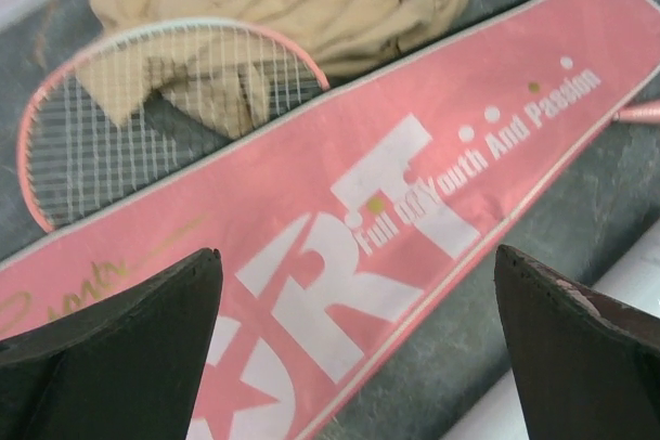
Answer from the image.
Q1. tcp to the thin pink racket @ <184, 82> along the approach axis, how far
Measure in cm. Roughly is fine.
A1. 22

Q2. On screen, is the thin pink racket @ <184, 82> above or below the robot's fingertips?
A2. above

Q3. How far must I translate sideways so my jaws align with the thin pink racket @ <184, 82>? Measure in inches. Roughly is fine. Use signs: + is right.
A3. -5

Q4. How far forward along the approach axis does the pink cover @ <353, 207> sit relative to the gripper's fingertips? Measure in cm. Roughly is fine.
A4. 13

